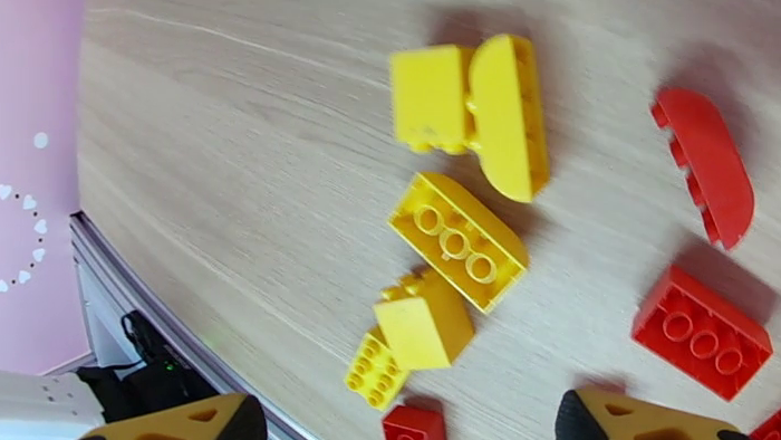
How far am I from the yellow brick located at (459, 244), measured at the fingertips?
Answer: about 12.7 centimeters
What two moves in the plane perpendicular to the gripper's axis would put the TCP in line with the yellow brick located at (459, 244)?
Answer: 2.2 centimeters right, 3.6 centimeters down
